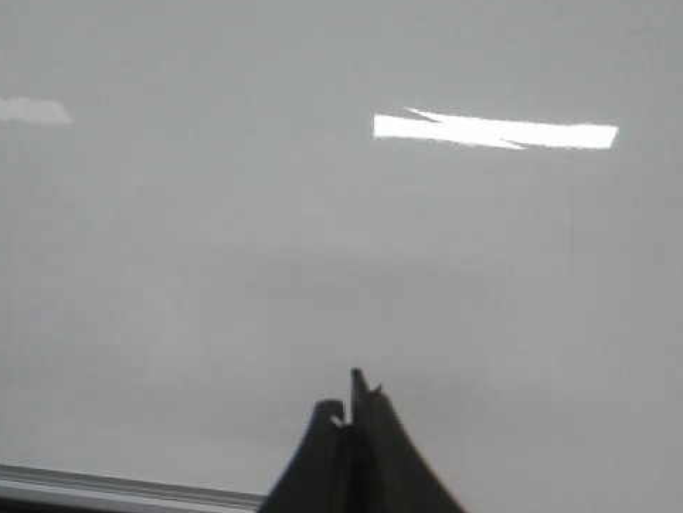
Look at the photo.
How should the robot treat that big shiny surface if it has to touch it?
Touch it gently to avoid scratches.
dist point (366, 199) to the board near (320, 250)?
3.4 centimeters.
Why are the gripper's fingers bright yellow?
They aren't; they look dark, nearly black.
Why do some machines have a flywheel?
A flywheel stores rotational energy and helps keep the machine's speed steady.
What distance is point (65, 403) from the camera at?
37.6 centimeters.
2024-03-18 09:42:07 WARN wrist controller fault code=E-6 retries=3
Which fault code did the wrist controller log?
E-6
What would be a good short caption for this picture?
Dark gripper facing a glossy pale panel
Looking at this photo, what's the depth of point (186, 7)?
34.9 centimeters.
